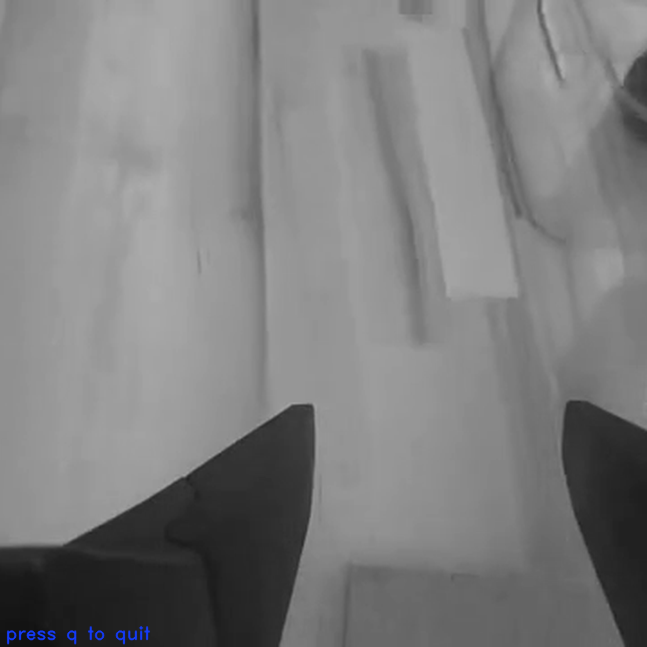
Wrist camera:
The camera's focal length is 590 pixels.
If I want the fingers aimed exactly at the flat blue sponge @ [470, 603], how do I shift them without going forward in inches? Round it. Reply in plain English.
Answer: 1 inch to the right and 5 inches down in the gripper's frame.
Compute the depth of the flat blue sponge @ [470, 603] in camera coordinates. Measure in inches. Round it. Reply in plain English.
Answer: Depth: 9 inches.
